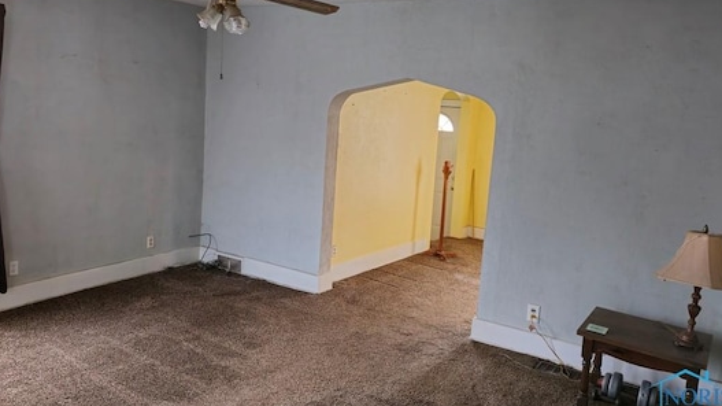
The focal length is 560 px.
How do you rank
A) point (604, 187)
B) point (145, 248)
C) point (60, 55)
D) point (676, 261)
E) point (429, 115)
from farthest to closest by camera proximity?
point (429, 115)
point (145, 248)
point (60, 55)
point (604, 187)
point (676, 261)

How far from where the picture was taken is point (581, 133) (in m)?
3.63

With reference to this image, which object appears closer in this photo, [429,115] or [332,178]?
[332,178]

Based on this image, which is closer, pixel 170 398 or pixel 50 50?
pixel 170 398

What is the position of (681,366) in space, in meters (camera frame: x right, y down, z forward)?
(1.65, 0.84, 2.89)

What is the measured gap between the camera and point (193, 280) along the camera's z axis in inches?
201

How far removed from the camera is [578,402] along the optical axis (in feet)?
10.6

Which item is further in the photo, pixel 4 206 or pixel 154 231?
pixel 154 231

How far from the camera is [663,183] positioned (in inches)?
134

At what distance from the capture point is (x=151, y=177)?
513cm

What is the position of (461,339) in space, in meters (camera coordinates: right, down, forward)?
(0.74, 1.01, 4.16)

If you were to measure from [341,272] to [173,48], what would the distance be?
263 cm

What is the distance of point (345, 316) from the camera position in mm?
4488

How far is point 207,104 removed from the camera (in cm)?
548

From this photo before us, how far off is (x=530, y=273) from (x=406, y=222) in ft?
8.71

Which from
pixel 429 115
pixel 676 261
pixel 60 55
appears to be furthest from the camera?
pixel 429 115

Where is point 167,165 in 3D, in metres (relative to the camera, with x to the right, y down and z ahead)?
(-1.82, -0.36, 5.26)

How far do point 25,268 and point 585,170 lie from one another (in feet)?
13.6

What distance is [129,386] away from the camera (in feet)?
10.5

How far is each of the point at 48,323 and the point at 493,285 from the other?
10.4ft

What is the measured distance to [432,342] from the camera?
13.4ft

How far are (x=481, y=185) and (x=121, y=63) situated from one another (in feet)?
16.5

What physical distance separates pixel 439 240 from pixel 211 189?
9.97 ft
